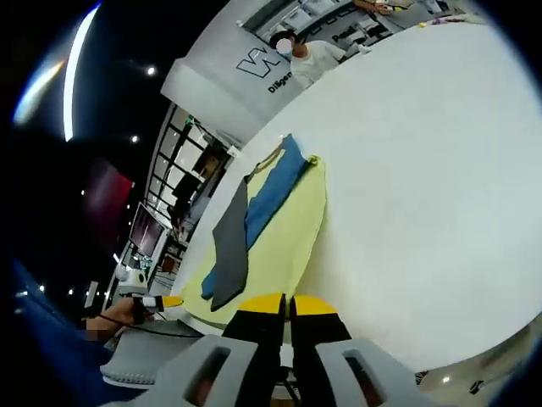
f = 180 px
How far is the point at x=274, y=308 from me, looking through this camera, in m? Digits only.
0.087
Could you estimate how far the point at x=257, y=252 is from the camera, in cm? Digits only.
24.1
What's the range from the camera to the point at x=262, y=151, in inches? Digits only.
24.9
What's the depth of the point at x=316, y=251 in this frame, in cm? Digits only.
16.9
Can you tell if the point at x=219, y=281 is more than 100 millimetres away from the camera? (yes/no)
yes
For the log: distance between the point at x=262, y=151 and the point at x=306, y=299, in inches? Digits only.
23.9
